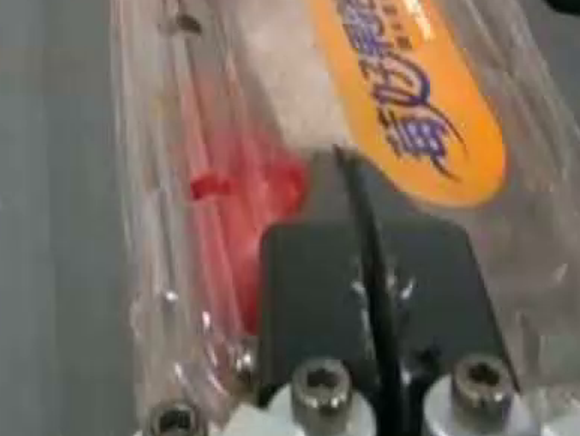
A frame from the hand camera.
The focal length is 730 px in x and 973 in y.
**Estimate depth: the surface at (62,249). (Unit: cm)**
15.0 centimetres

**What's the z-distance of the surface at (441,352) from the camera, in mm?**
98 millimetres

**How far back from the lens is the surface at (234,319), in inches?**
5.2 inches

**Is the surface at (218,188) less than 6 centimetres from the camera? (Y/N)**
N

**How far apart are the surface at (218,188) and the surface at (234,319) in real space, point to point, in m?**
0.023 metres

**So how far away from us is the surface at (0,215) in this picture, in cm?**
14.8 centimetres

